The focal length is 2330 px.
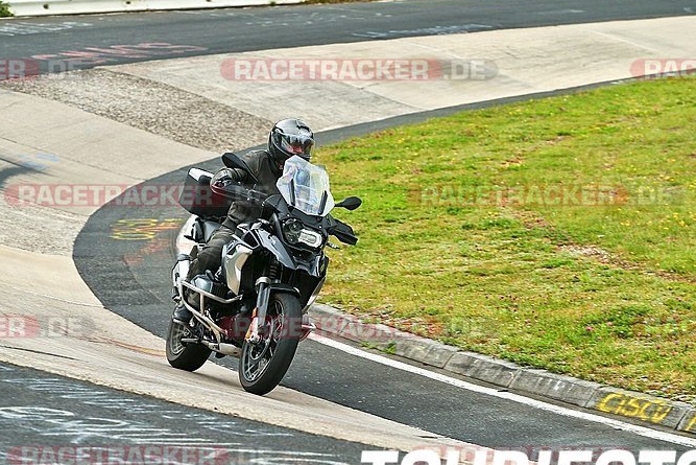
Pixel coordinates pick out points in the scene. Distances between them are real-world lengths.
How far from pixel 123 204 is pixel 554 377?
12728mm

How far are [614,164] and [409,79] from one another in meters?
13.0

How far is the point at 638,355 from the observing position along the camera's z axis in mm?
18953

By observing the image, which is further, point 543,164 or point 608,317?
point 543,164

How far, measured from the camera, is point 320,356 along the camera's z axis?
1968 cm

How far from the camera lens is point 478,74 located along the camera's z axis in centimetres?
4605

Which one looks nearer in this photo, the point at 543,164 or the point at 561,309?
the point at 561,309

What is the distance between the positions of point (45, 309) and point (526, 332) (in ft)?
14.0

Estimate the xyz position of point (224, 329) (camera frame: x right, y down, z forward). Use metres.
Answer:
(-0.90, 0.71, 17.04)

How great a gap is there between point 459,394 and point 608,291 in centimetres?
467

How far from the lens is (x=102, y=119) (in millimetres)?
36376

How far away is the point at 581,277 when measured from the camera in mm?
23185

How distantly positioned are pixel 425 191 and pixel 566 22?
77.6ft

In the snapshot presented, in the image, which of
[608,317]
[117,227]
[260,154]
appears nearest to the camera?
[260,154]

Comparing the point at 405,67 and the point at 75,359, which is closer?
the point at 75,359

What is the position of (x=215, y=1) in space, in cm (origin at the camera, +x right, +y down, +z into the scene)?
(-299, -521, 5270)

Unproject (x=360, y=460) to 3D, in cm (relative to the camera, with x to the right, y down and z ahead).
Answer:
(7, 121, 1236)

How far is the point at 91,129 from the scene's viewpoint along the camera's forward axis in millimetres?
35471

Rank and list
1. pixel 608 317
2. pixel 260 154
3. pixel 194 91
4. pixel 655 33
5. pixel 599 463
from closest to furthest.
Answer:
pixel 599 463 < pixel 260 154 < pixel 608 317 < pixel 194 91 < pixel 655 33

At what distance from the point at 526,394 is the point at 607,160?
15.0 m

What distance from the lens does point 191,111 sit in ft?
126

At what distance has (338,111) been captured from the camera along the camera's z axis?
40.7 m

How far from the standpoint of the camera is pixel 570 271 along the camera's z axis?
23.6 meters
